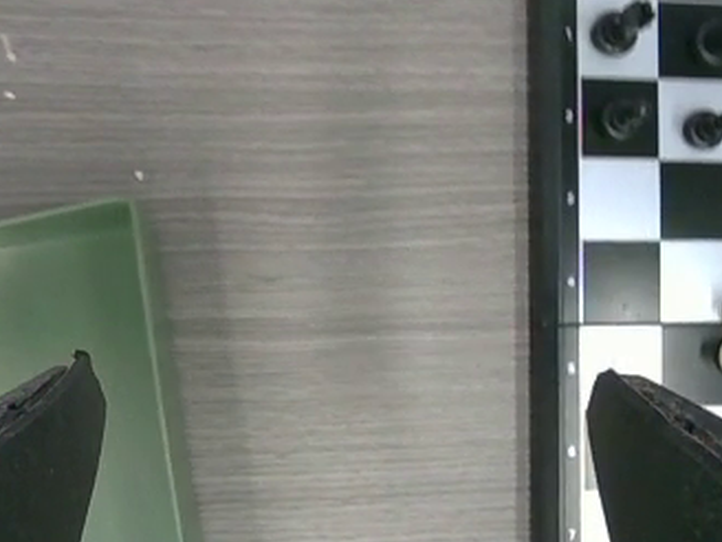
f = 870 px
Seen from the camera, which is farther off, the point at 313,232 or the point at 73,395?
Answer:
The point at 313,232, I'd say.
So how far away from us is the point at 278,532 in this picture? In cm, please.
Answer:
The camera is 32.8 cm from the point at 278,532.
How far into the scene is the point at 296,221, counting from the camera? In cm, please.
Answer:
Its depth is about 33.4 cm.
